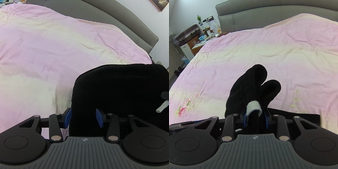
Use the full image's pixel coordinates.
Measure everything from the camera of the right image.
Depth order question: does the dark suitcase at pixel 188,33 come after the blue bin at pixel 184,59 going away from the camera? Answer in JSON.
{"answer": false}
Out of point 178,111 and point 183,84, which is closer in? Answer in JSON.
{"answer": "point 178,111"}
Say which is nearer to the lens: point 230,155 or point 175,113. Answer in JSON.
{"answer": "point 230,155"}
